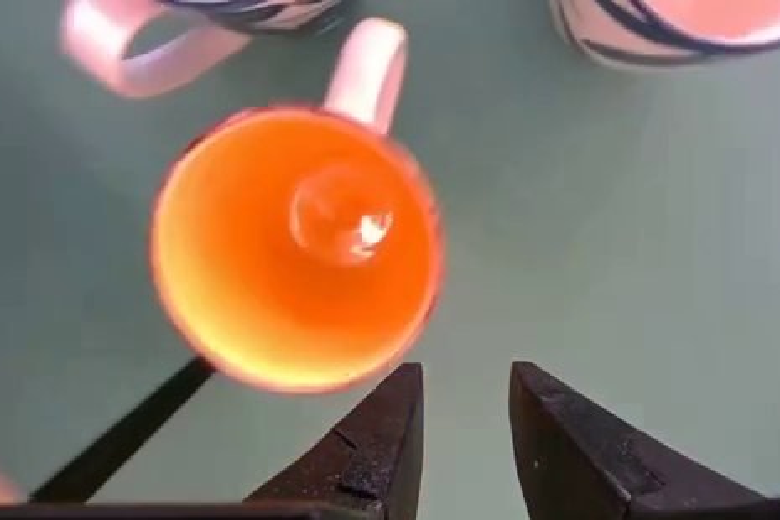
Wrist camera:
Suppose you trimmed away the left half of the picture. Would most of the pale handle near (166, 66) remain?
no
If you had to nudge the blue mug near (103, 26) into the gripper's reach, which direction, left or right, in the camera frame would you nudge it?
right
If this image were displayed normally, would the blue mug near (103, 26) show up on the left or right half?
left
